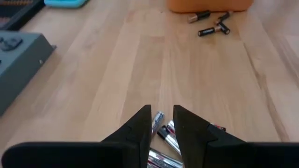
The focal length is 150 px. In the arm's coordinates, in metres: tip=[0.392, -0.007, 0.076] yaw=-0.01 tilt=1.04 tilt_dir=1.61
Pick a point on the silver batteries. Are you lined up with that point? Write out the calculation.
Silver batteries: pixel (171, 140)
Going straight down, the gripper lands at: (165, 147)
Gap right in the picture ≈ 0.006 m
Gap up in the picture ≈ 0.004 m
Picture right, in the arm's axes = (cos(yaw), sin(yaw)) = (cos(-0.01), sin(-0.01)) = (1.000, -0.010)
Picture up, in the arm's axes = (-sin(yaw), cos(yaw)) = (0.010, 1.000)
Move = gap right * picture right + gap up * picture up = 0.006 * (1.000, -0.010) + 0.004 * (0.010, 1.000) = (0.006, 0.004) m
New position = tip + move = (0.392, -0.007) + (0.006, 0.004) = (0.398, -0.003) m
Length of the move = sqrt(0.006^2 + 0.004^2) = 0.007 m
Lined up (within 0.02 m)? 0.007 < 0.02, so yes
